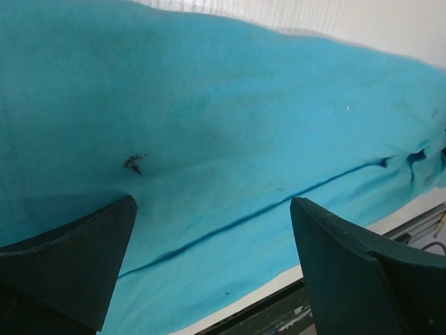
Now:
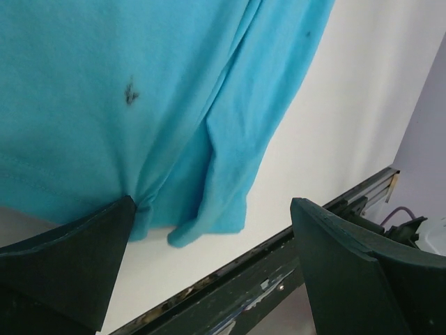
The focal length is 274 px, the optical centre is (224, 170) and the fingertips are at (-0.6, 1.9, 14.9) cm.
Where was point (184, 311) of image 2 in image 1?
[230, 329]
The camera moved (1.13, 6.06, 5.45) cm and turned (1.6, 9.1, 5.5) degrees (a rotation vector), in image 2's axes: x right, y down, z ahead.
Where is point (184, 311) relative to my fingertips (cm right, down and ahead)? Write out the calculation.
In image 1: (230, 329)
Lens distortion: small
With the camera's turn undone = (230, 329) rotated by (-1.6, -9.1, -5.5) degrees = (202, 341)
Shift in y = 341 − 311 = 30 px
Pixels from centre = 341 − 170 = 171 px
Depth = (focal length × move down − pixels from centre × move ahead) / shift = (274 × 6.06 − 171 × 5.45) / 30 = (1660.44 − 931.95) / 30 = 728.49 / 30 = 24.3 cm
Right of the camera = (x − centre x) × depth / focal length = (184 − 224) × 24.3 / 274 = -3.5 cm
Down from the camera = (y − centre y) × depth / focal length = (311 − 170) × 24.3 / 274 = 12.5 cm
From the fingertips = (right, down, depth) − fingertips = (-3.5, 12.5, 24.3) − (-0.6, 1.9, 14.9) = (-2.9, 10.6, 9.4) cm
Would the fingertips close on that exact spot? no
